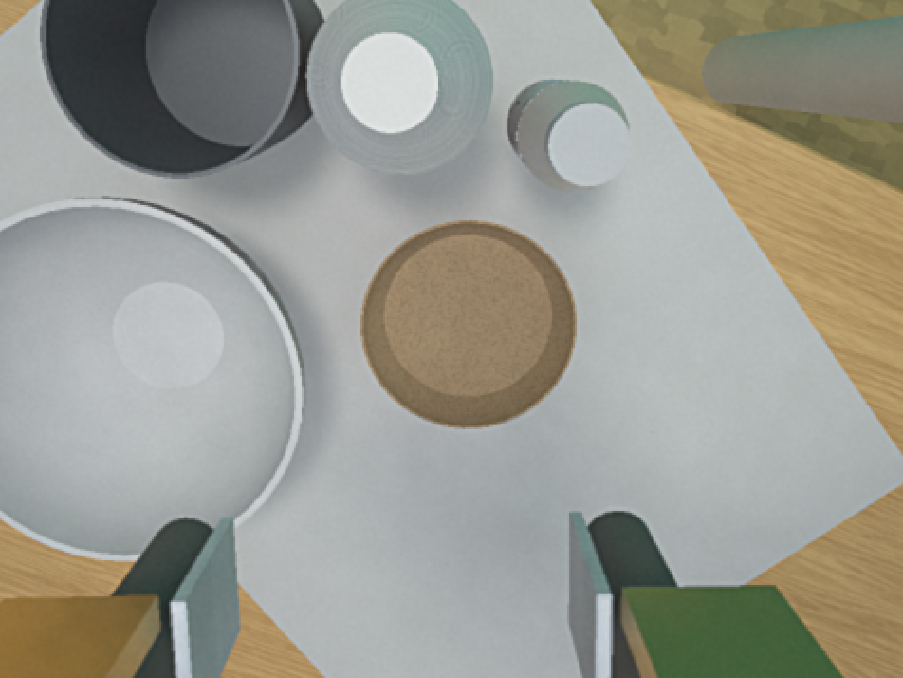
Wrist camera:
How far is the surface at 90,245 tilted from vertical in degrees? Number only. 40
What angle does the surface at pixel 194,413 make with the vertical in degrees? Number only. 50
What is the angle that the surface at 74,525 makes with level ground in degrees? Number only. 78
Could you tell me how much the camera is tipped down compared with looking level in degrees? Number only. 73
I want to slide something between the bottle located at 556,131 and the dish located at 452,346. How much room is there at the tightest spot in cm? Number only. 3.1
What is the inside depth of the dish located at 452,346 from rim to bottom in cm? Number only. 1.9
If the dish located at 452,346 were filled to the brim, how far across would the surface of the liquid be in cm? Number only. 10.8
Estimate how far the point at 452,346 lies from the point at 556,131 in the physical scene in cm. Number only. 17.9
